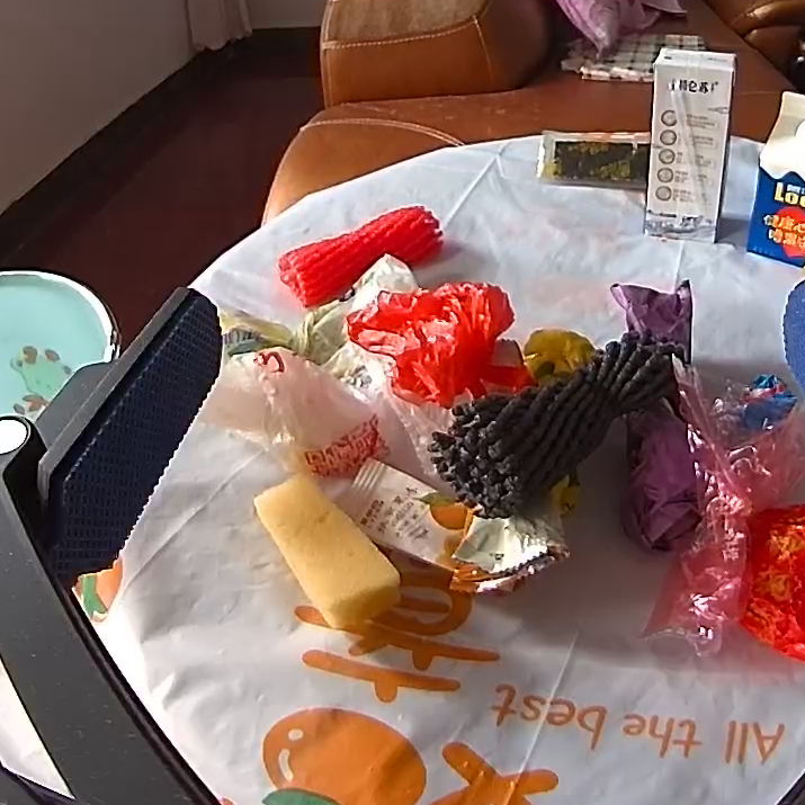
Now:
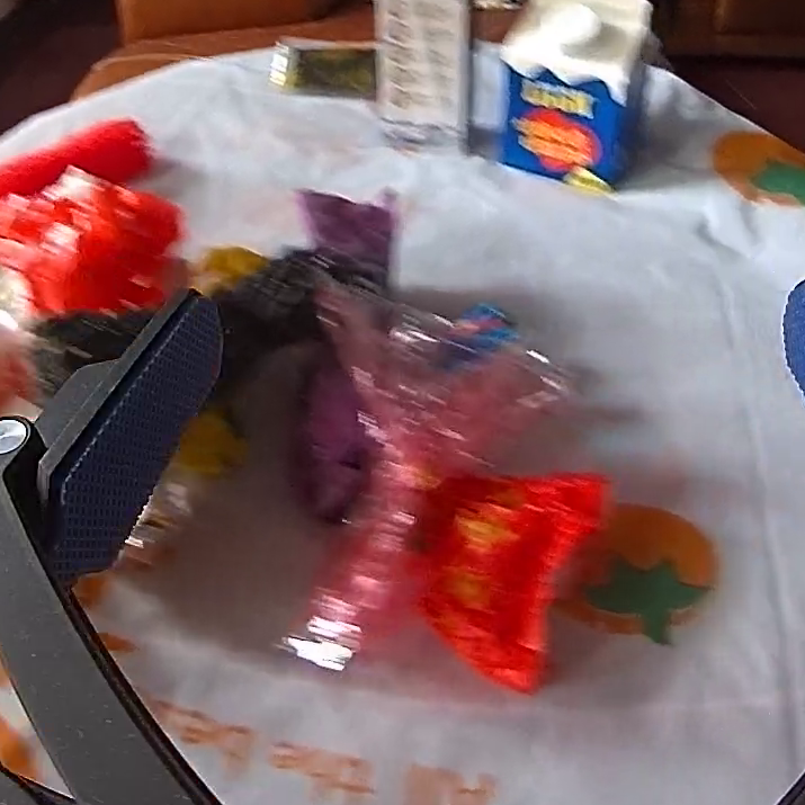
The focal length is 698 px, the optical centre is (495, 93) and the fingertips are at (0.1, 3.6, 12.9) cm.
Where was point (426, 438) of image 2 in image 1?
[747, 478]
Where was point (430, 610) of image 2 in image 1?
[748, 606]
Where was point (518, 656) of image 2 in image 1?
out of view
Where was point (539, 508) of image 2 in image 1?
out of view
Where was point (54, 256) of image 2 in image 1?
[432, 345]
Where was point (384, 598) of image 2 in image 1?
[729, 596]
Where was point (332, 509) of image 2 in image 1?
[661, 538]
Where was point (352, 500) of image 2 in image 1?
[690, 528]
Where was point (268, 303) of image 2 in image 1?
[622, 382]
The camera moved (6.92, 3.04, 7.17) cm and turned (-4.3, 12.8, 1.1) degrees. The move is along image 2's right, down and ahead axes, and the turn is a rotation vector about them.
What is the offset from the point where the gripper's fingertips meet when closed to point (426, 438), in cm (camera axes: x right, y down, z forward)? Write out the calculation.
In image 1: (747, 478)
Lens distortion: too large to triangulate
Depth by eye ~ 19.1 cm
Right of the camera ~ -2.1 cm
Down from the camera ~ 10.4 cm
Offset = (right, down, depth) - fingertips = (-2.1, 10.4, 19.1) - (0.1, 3.6, 12.9) = (-2.2, 6.8, 6.2) cm
Between the fingers? no
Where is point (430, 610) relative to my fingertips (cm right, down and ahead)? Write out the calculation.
In image 1: (748, 606)
Lens distortion: too large to triangulate
Depth by eye ~ 15.6 cm
Right of the camera ~ -1.8 cm
Down from the camera ~ 14.6 cm
Offset = (right, down, depth) - fingertips = (-1.8, 14.6, 15.6) - (0.1, 3.6, 12.9) = (-1.9, 11.0, 2.7) cm
Between the fingers? no
